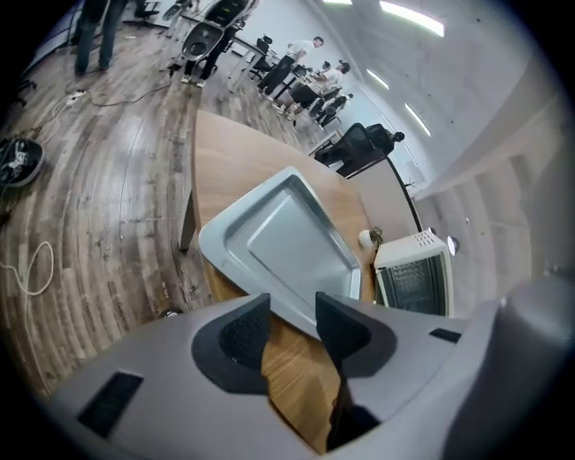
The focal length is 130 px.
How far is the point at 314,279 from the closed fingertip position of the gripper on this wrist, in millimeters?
114

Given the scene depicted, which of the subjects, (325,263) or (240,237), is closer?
(240,237)

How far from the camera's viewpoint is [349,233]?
1.334 ft

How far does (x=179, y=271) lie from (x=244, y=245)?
745 mm

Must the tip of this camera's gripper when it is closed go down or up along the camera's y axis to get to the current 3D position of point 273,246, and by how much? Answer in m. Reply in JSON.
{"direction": "up", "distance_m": 0.029}

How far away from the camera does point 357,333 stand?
2.38 inches

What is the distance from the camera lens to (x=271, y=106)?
2125mm

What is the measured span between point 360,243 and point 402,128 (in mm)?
5450

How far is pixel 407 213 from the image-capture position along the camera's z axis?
574mm

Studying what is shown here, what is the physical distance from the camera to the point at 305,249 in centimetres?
22.2

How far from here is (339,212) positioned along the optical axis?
398 millimetres

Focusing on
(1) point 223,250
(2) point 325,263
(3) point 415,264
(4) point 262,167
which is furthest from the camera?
(3) point 415,264

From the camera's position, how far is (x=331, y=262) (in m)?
0.263

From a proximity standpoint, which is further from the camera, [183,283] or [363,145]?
[363,145]

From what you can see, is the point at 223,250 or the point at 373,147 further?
the point at 373,147

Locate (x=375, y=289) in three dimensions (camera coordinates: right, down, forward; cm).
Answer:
(30.6, 22.1, 41.6)

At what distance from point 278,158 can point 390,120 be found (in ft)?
18.626

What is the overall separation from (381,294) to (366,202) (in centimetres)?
50.4

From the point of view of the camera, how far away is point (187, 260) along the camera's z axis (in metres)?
0.649

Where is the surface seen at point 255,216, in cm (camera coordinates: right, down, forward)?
(-4.6, -1.6, 17.3)

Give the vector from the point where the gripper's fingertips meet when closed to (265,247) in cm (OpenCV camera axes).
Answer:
(-4.0, -2.9, 5.9)

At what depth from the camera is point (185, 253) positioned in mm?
653

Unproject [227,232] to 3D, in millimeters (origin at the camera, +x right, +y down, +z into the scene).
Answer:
(-63, 4, 129)

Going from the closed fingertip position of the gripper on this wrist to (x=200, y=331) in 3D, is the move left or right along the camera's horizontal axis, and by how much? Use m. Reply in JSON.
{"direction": "left", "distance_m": 0.051}

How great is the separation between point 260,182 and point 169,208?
81.2 centimetres

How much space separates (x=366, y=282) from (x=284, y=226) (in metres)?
0.355

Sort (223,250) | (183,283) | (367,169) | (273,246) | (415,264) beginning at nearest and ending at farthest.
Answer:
1. (223,250)
2. (273,246)
3. (415,264)
4. (183,283)
5. (367,169)
